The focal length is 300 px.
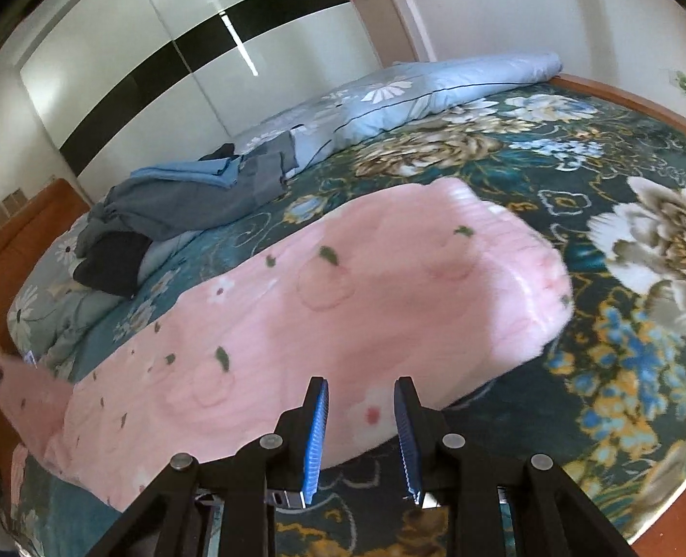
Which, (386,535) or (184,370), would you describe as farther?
(184,370)

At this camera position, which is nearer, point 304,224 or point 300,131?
point 304,224

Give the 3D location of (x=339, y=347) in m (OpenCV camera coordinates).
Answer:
(-0.002, 0.040, 0.169)

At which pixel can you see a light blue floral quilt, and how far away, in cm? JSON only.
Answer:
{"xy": [408, 97], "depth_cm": 49.8}

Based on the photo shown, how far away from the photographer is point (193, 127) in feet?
4.858

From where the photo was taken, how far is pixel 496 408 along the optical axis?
0.452ft

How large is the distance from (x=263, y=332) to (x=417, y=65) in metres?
1.197

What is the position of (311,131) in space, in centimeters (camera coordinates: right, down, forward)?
(-6.6, -29.4, 54.0)

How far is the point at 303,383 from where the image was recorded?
16.4 cm

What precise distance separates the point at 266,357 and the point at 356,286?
76mm

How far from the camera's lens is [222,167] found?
1.872 feet

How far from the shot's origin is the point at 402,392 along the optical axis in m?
0.102

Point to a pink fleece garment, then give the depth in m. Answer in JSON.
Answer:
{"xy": [359, 286], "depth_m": 0.186}

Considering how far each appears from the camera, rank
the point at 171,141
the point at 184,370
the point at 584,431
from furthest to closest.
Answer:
the point at 171,141
the point at 184,370
the point at 584,431

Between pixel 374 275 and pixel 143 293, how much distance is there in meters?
0.567

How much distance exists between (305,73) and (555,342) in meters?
1.897

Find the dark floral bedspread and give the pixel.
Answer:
(650,277)

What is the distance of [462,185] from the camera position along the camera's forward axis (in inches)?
8.35

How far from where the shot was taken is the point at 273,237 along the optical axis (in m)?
0.394

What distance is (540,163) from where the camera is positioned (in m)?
0.274
